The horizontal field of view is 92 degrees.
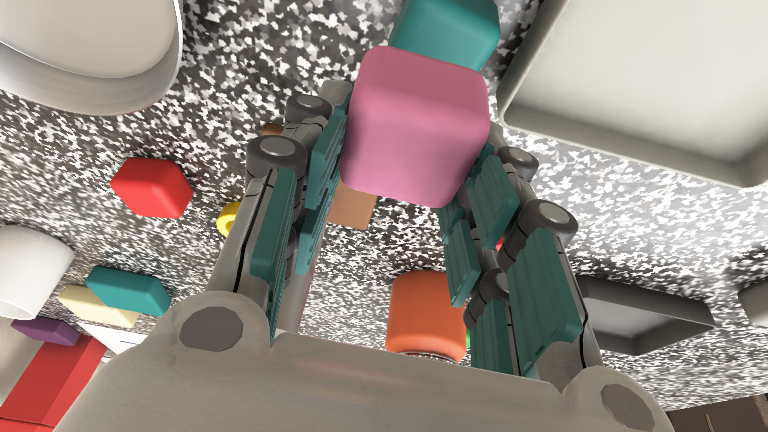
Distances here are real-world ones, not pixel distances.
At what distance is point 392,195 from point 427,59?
0.167 feet

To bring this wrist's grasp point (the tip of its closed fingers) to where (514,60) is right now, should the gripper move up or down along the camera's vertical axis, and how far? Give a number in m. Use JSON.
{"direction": "up", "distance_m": 0.073}

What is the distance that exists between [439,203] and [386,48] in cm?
6.0

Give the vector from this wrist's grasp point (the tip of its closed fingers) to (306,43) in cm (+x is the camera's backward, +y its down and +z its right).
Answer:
(-8.2, -9.0, -5.4)

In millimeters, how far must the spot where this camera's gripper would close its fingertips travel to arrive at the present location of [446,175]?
22

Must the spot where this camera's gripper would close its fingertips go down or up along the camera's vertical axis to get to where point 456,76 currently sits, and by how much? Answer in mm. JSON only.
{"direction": "up", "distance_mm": 32}

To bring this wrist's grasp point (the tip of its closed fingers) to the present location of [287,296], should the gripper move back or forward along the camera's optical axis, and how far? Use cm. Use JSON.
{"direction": "forward", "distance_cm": 10.0}

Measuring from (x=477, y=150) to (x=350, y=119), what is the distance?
44 mm

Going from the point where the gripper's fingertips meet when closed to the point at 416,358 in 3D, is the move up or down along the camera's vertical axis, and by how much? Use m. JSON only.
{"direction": "down", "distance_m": 0.039}

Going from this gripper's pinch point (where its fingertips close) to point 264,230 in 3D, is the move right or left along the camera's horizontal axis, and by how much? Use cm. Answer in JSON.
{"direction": "left", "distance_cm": 2.8}

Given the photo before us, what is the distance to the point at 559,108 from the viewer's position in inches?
9.48

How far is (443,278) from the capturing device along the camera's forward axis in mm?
422

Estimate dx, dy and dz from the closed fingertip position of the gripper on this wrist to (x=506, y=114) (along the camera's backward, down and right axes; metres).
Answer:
(-0.081, -0.046, 0.069)

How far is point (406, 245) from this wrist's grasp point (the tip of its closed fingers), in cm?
25.5

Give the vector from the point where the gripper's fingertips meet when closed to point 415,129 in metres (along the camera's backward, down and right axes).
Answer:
(0.029, -0.011, 0.004)

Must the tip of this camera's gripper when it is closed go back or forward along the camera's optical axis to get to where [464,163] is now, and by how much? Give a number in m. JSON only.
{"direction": "back", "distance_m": 0.019}

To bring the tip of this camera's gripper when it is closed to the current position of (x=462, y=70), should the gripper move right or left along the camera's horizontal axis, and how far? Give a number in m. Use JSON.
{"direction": "right", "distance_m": 0.022}

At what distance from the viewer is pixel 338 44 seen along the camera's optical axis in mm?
228

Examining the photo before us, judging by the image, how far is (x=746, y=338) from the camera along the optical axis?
47.5 cm

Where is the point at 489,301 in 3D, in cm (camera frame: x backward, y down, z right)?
(-11.5, 2.6, 3.2)
